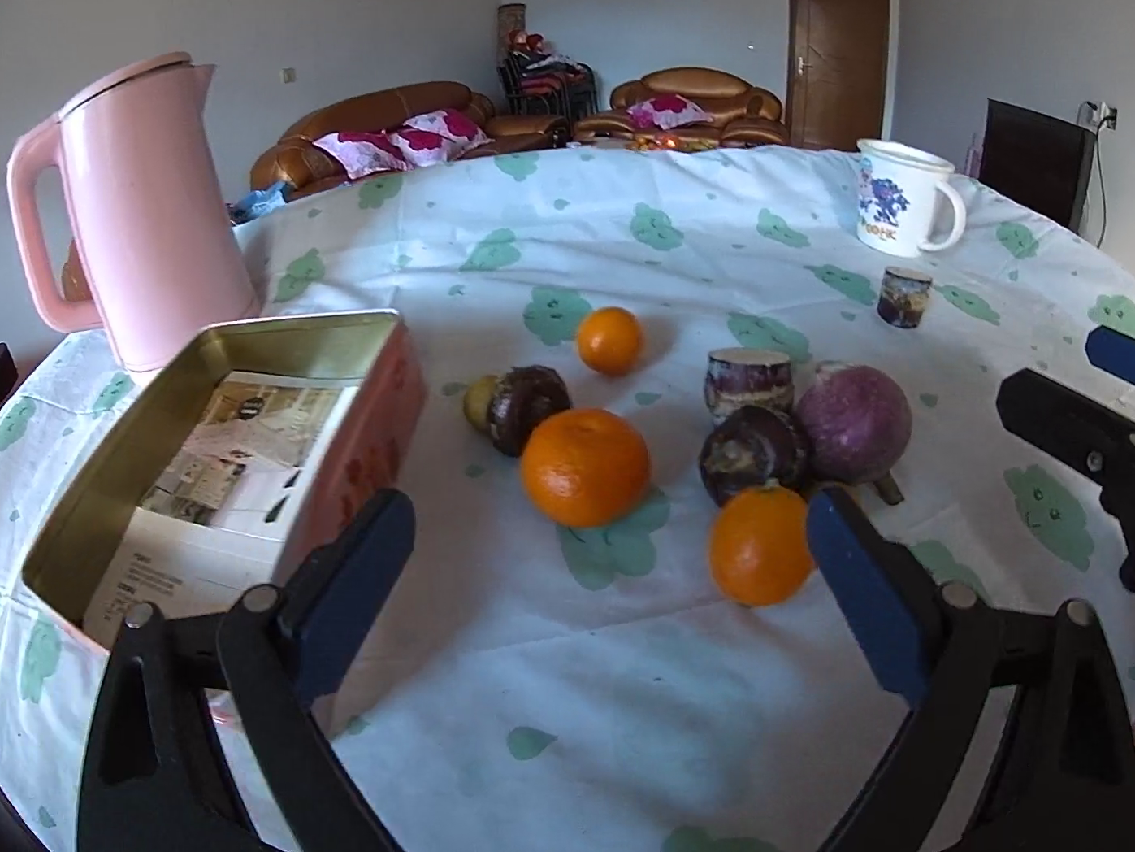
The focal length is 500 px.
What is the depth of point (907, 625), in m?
0.060
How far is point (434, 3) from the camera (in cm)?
297.9
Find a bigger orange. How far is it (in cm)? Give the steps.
Pixel: (584, 466)
Opposite edges: (520, 468), (650, 468)
Size in pixels = 650 - 520 = 130 px
True size ≈ 4.6 cm
Distance from the camera = focal length · true size / size in pixels = 500 · 4.6 / 130 = 17.7 cm
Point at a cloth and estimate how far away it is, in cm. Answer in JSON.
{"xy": [543, 690], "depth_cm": 12.4}
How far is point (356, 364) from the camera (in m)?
0.246
